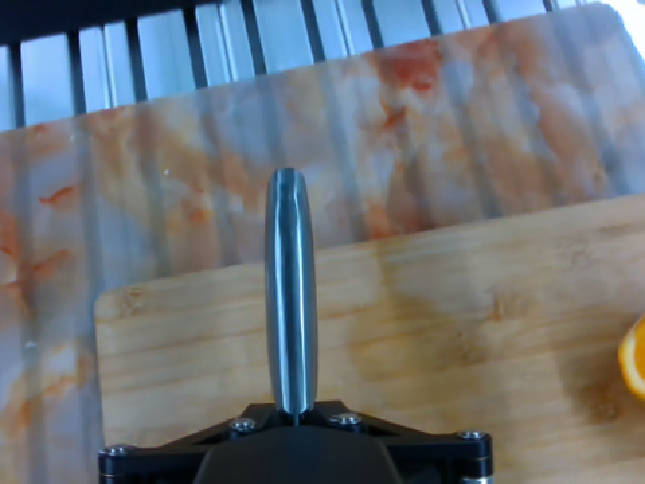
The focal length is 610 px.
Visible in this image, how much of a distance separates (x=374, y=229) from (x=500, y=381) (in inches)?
4.36

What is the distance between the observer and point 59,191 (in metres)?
0.374

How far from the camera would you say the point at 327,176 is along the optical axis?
1.234ft

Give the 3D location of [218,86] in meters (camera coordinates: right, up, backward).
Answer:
(-0.068, 0.101, -0.397)

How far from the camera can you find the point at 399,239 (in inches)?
13.73

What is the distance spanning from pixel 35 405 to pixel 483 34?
0.358m

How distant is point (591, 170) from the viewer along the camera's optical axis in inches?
14.81

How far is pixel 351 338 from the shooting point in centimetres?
33.0

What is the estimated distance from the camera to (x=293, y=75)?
1.309 feet

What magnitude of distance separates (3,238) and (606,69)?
0.393m

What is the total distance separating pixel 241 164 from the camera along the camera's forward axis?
0.379m

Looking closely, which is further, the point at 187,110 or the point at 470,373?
the point at 187,110

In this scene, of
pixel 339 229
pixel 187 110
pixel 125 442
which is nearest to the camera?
pixel 125 442

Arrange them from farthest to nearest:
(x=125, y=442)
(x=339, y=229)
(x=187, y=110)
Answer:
(x=187, y=110), (x=339, y=229), (x=125, y=442)

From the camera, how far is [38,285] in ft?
1.166

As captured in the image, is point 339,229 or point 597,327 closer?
point 597,327

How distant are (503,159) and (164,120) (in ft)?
0.704

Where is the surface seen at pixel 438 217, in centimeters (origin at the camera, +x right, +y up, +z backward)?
(7.0, 1.5, -36.7)

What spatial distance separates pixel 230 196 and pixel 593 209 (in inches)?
8.34

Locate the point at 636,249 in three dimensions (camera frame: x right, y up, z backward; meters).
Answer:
(0.174, -0.004, -0.345)

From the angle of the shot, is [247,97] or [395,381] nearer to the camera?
[395,381]

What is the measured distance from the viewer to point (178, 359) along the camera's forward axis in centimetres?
32.6

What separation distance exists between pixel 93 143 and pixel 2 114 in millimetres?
68
